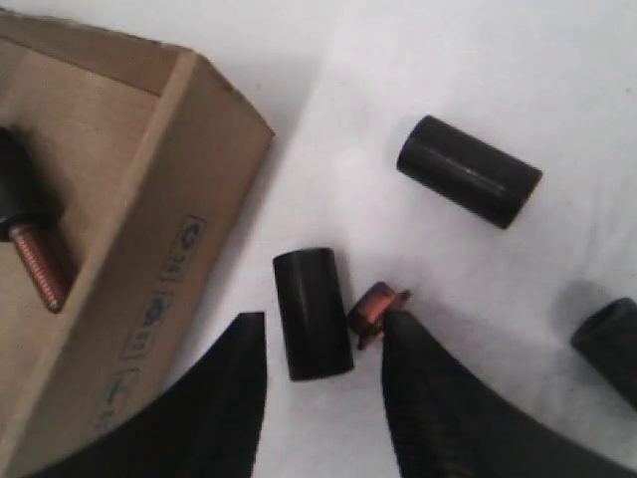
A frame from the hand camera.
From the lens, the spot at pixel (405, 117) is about 5.5 in away.
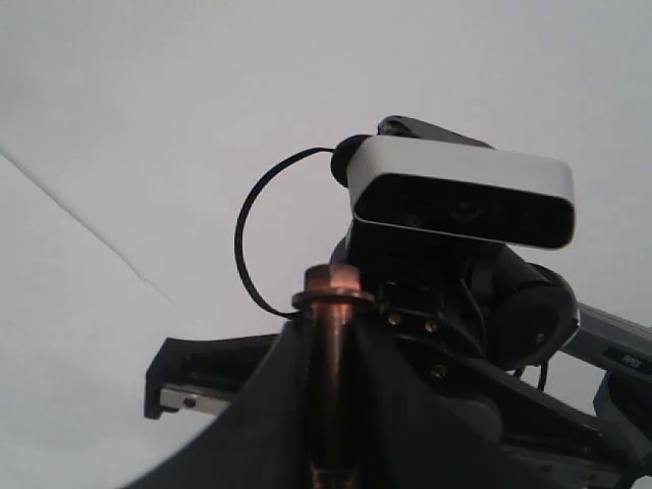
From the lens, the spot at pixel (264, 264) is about 26.6 in away.
